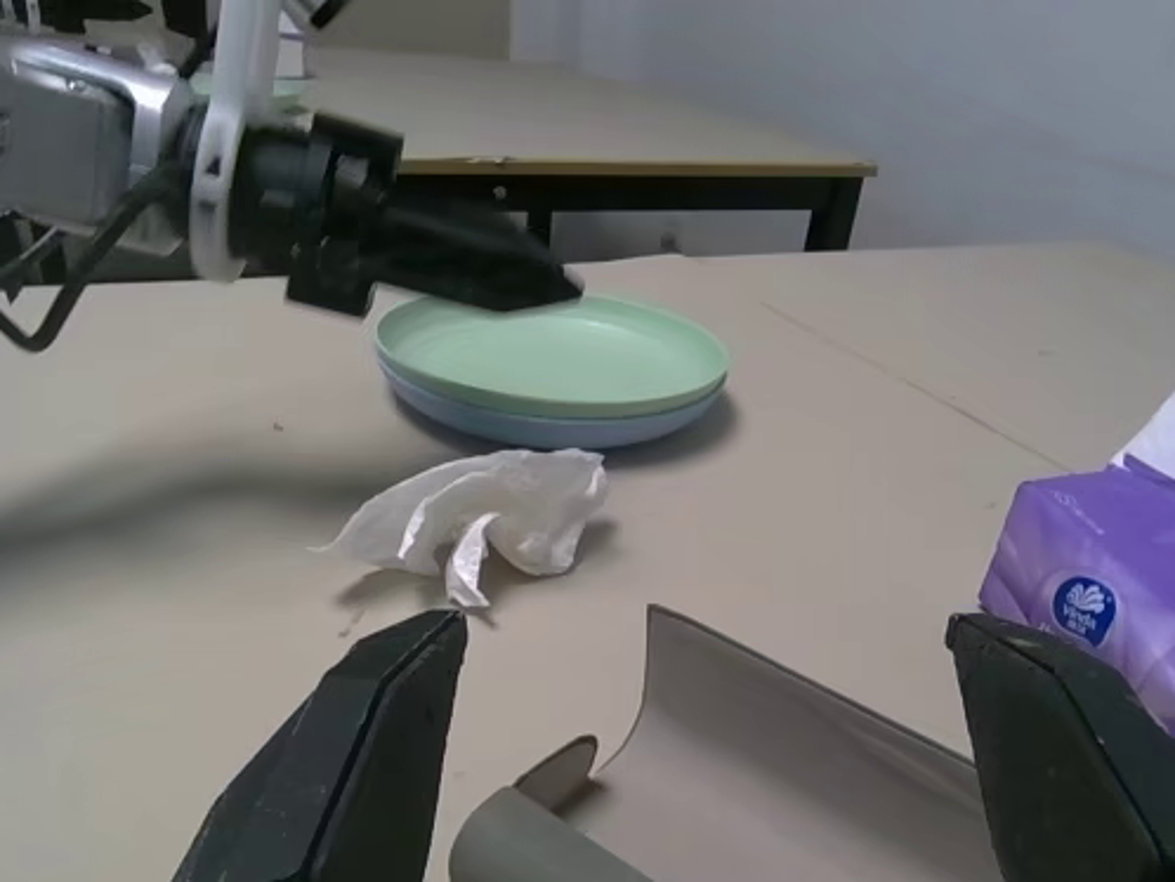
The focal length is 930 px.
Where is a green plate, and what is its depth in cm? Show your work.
Pixel: (605, 359)
Endpoints: (383, 358), (727, 358)
Apparent size = 727 - 383 = 344 px
True size: about 18.5 cm
Depth = focal length * true size / apparent size = 930 * 18.5 / 344 = 50.0 cm
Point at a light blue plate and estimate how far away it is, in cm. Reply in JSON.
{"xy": [515, 430], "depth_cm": 44.0}
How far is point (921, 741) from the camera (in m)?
0.230
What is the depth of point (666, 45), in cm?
212.8
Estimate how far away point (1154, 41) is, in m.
1.340
